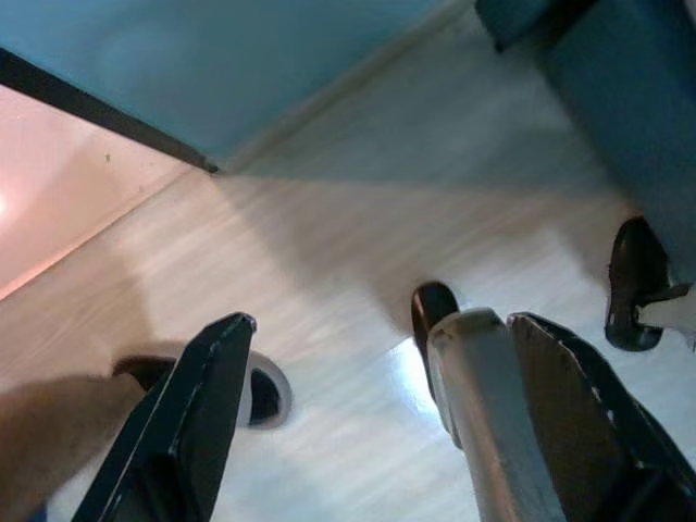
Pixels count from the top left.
distance camera the wooden floor at pixel column 359, row 195
Tell me briefly.
I'd say 630 millimetres.
Would you say pixel column 99, row 186 lies more than 300 millimetres from where the camera is?
yes
How far off is pixel column 458, row 307 from whoever took this picture? Tell me briefly.
612 millimetres, roughly.
How much distance separates the camera from pixel column 421, row 399? Tell me briefly.
Pixel column 421, row 399 sits about 645 millimetres away.
How far from the camera would you say pixel column 285, row 409 is? Tell me briefly.
647 millimetres from the camera.
What distance is pixel column 371, row 82 from the camera at? Tell me briefly.
It's 615 millimetres away.
Estimate the distance from the camera to pixel column 394, row 268. Tell me briefly.
It's roughly 633 millimetres from the lens.
